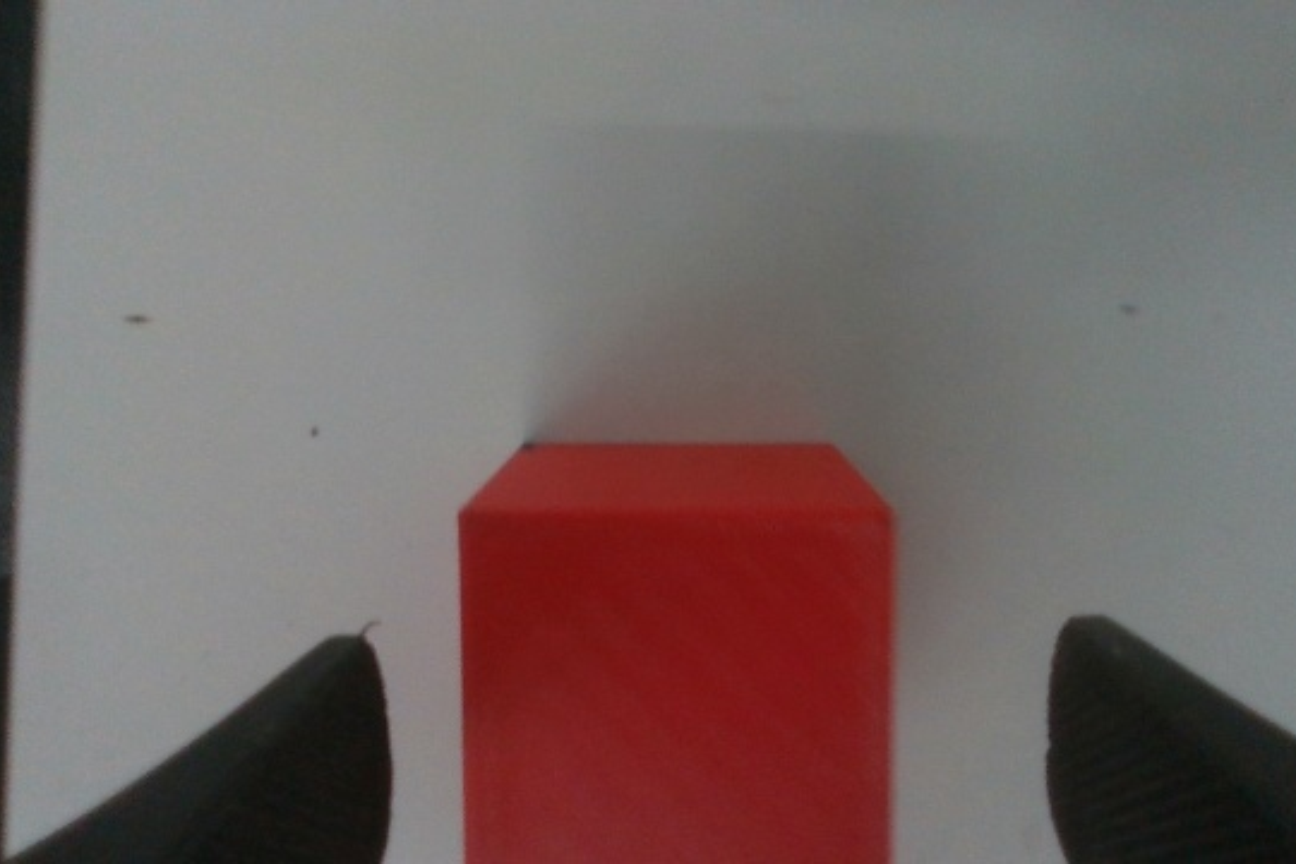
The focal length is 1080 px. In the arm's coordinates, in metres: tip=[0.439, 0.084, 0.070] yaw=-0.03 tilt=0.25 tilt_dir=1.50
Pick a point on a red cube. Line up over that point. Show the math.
Red cube: pixel (675, 661)
Going straight down, the gripper lands at: (722, 676)
Gap right in the image: about -0.005 m
Gap up in the image: about 0.002 m
Image right, in the arm's axes = (cos(yaw), sin(yaw)) = (cos(-0.03), sin(-0.03)) = (1.000, -0.030)
Image up, in the arm's axes = (-sin(yaw), cos(yaw)) = (0.030, 1.000)
Move = gap right * image right + gap up * image up = -0.005 * (1.000, -0.030) + 0.002 * (0.030, 1.000) = (-0.005, 0.002) m
Target = tip + move = (0.439, 0.084) + (-0.005, 0.002) = (0.434, 0.086) m
Distance to move = sqrt((-0.005)^2 + 0.002^2) = 0.005 m
Lined up already (within 0.02 m)? 0.005 < 0.02, so yes
